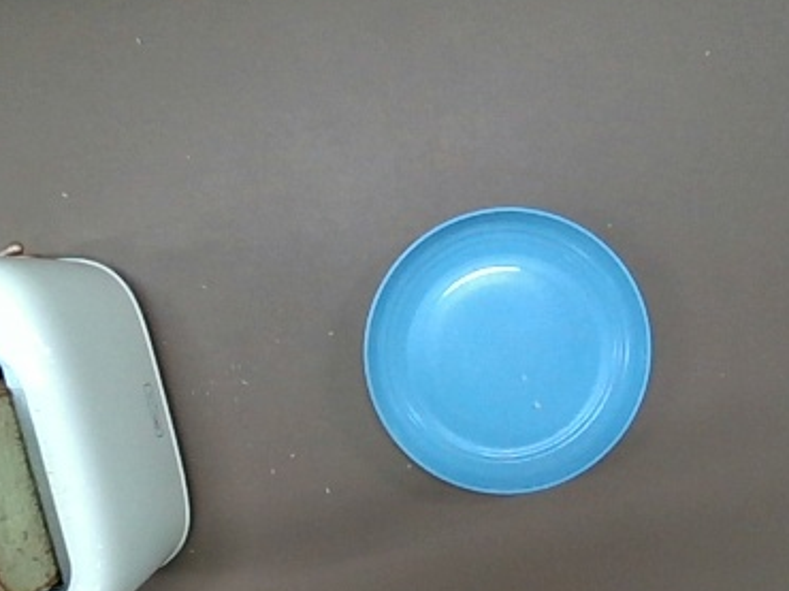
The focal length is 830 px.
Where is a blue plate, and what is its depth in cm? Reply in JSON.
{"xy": [506, 325], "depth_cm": 58.8}
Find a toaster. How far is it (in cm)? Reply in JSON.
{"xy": [52, 325], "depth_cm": 45.6}
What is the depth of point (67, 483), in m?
0.452
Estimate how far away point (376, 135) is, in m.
0.582
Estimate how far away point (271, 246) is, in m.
0.593
